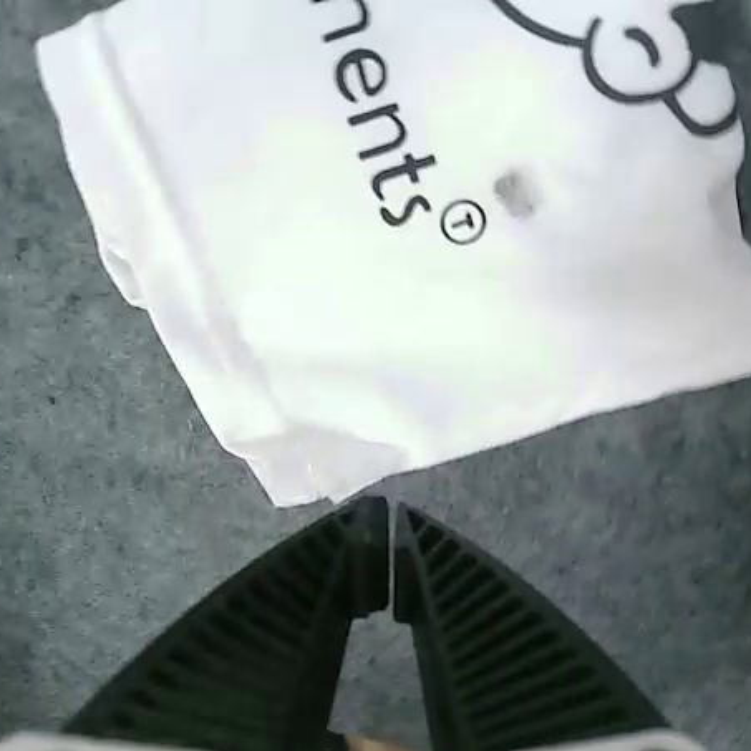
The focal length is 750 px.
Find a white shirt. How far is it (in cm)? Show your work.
Location: (393, 266)
Edge pixels: (116, 286), (735, 97)
Size in the image = sqrt((735 - 116)^2 + (286 - 97)^2) = 647 px
True size ≈ 18.4 cm
Distance from the camera = focal length * true size / size in the image = 750 * 18.4 / 647 = 21.3 cm
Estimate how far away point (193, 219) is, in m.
0.211
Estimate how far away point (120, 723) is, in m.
0.081
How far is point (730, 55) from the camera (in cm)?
21.0
